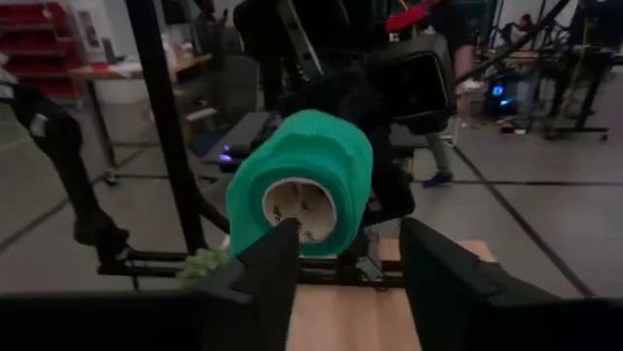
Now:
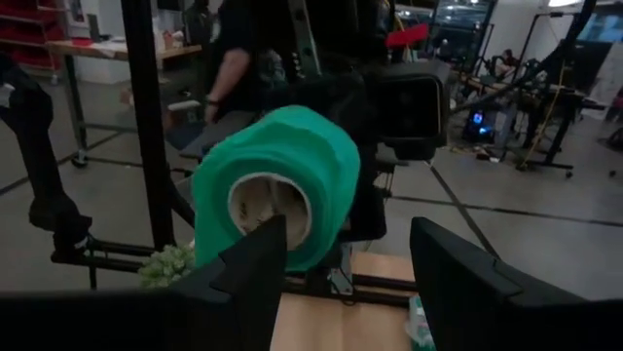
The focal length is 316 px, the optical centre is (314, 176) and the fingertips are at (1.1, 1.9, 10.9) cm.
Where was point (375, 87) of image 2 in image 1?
[376, 73]
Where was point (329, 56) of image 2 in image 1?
[329, 52]
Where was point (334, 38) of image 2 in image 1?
[329, 34]
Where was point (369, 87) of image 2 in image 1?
[370, 75]
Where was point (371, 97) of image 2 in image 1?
[374, 83]
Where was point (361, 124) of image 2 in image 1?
[368, 110]
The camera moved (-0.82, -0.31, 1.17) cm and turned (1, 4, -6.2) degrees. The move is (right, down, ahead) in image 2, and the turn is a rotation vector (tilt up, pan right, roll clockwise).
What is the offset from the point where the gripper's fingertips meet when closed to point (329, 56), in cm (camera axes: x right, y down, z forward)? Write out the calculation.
Same point in image 1: (329, 52)
Lens distortion: small
With the camera's turn undone = (329, 52) rotated by (-1, -4, 6.2) degrees = (320, 60)
Parallax in x = 320 - 329 = -9 px, too small to triangulate
Depth ≈ 20.1 cm
Right of the camera = (x - centre x) * depth / focal length = (329 - 314) * 20.1 / 316 = 1.0 cm
Down from the camera = (y - centre y) * depth / focal length = (56 - 176) * 20.1 / 316 = -7.6 cm
From the fingertips = (right, down, depth) - fingertips = (1.0, -7.6, 20.1) - (1.1, 1.9, 10.9) = (-0.1, -9.5, 9.2) cm
Between the fingers? no
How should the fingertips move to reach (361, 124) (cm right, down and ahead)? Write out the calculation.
Same point in image 1: (368, 110)
Lens distortion: small
With the camera's turn undone = (368, 110) rotated by (-1, -4, 6.2) degrees = (352, 121)
Parallax in x = 352 - 361 = -9 px, too small to triangulate
Depth ≈ 18.5 cm
Right of the camera = (x - centre x) * depth / focal length = (361 - 314) * 18.5 / 316 = 2.8 cm
Down from the camera = (y - centre y) * depth / focal length = (124 - 176) * 18.5 / 316 = -3.0 cm
From the fingertips = (right, down, depth) - fingertips = (2.8, -3.0, 18.5) - (1.1, 1.9, 10.9) = (1.7, -4.9, 7.6) cm
Between the fingers? no
